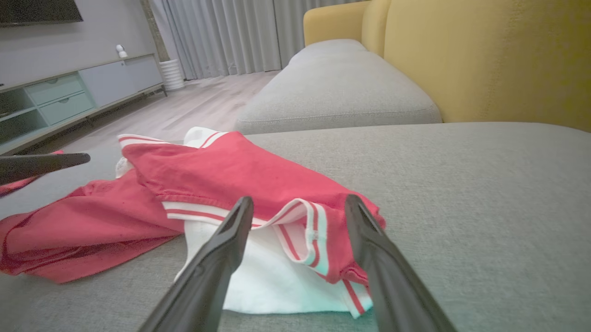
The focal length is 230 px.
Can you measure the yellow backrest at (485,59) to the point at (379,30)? 3.9 ft
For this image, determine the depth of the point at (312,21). 7.9 ft
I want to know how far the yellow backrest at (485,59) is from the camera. 1.4 ft
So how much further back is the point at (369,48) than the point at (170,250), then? 4.9 ft
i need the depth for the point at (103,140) 5.6 ft
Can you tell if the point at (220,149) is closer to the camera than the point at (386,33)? Yes
